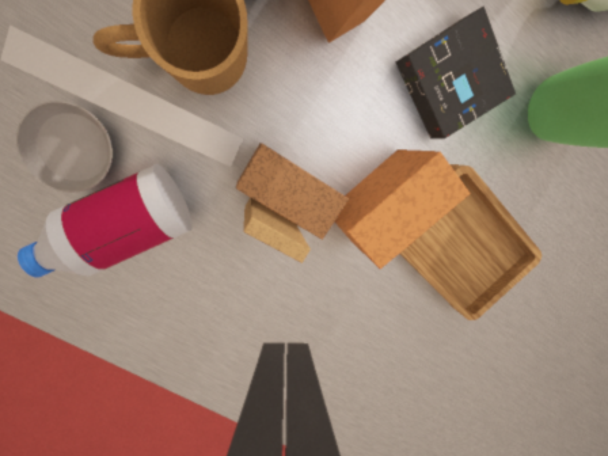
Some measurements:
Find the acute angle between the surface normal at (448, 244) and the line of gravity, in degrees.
0°.
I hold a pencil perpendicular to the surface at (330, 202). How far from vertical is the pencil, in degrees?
0°.
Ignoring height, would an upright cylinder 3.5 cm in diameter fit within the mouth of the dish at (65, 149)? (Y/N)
Y.
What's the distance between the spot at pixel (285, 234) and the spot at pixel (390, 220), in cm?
8.9 cm.
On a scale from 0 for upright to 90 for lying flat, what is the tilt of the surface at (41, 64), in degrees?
90°.
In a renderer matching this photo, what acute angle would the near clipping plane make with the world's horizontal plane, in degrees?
17°.
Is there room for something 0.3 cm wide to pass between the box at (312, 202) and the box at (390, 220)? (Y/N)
Y.
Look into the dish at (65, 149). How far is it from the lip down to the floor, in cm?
1.5 cm.
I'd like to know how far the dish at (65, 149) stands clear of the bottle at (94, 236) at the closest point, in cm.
0.7 cm.
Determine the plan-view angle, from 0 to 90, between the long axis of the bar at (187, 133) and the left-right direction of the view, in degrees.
26°.
